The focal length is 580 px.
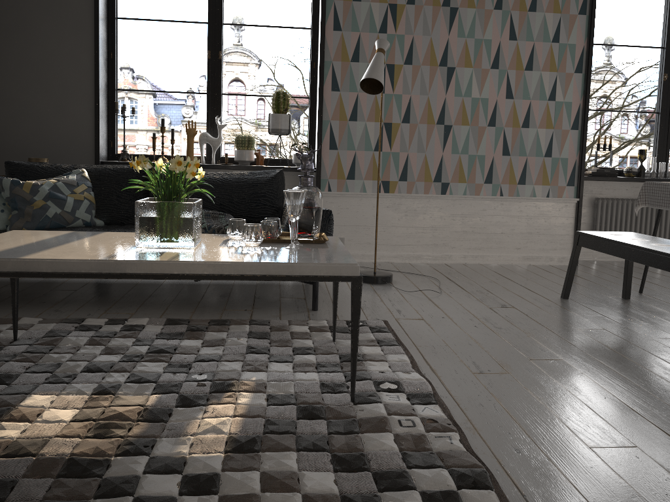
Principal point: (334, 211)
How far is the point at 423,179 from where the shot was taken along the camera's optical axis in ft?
16.3

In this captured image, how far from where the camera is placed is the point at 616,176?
5.13 m

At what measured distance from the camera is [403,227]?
498 centimetres

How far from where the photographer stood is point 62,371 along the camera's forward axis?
226 centimetres

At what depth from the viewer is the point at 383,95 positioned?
4869mm

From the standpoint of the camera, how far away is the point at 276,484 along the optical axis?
148 cm

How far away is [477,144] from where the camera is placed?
4.99 meters

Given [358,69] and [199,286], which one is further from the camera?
[358,69]

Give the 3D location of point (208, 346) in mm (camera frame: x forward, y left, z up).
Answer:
(2586, 566, -602)

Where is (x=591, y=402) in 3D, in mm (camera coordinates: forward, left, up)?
(2124, -942, -703)

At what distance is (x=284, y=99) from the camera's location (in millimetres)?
4787

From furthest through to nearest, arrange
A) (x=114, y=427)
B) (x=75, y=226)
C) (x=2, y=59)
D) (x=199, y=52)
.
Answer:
(x=199, y=52), (x=2, y=59), (x=75, y=226), (x=114, y=427)

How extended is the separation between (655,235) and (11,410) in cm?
382

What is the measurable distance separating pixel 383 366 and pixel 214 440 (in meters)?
0.87

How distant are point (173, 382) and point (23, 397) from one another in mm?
492

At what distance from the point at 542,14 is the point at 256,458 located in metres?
4.52

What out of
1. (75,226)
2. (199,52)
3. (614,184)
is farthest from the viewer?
(199,52)

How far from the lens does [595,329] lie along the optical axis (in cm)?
310

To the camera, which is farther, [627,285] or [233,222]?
[627,285]

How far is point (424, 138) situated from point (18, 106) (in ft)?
10.8

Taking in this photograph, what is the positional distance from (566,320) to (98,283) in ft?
9.60

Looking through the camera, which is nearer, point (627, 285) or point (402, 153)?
point (627, 285)

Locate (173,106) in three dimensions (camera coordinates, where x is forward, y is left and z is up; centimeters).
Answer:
(3463, 969, 626)
